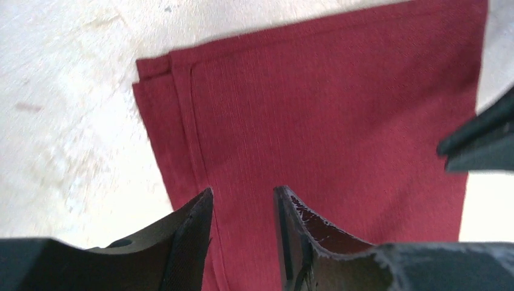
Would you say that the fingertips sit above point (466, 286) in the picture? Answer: Yep.
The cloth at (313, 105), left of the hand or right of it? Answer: I'd say right.
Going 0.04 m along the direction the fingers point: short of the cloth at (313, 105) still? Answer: yep
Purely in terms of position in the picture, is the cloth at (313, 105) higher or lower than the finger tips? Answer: The cloth at (313, 105) is higher in the picture.
